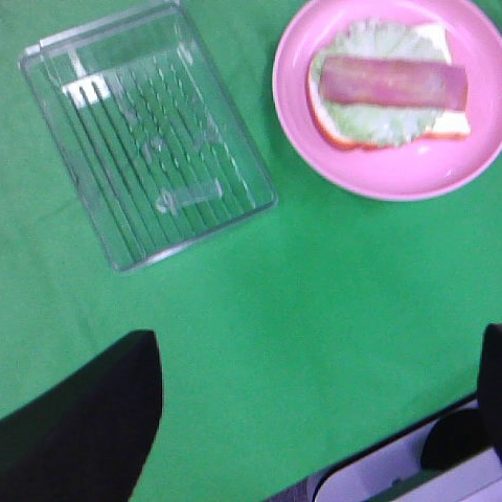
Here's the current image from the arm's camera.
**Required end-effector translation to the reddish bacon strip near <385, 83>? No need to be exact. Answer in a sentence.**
Go 0.06 meters right, 0.03 meters up and 0.35 meters forward.

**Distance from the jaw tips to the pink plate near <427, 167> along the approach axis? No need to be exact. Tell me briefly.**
Around 0.34 meters forward.

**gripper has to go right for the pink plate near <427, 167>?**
yes

